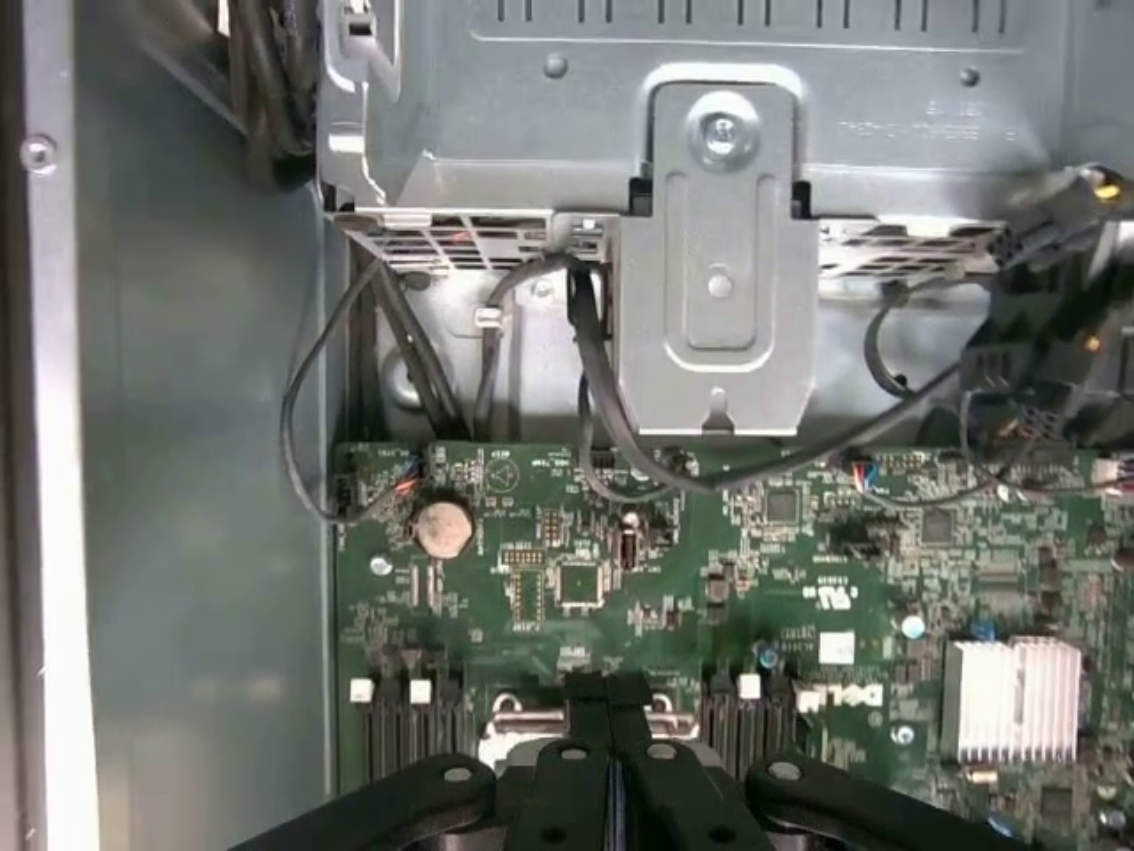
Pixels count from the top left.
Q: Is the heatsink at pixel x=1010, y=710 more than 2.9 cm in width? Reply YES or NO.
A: YES
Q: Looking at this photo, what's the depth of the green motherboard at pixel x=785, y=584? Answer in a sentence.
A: The camera depth at the green motherboard at pixel x=785, y=584 is 26.2 cm.
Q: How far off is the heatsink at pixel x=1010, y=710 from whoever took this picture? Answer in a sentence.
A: In this image, the depth of the heatsink at pixel x=1010, y=710 is roughly 25.6 cm.
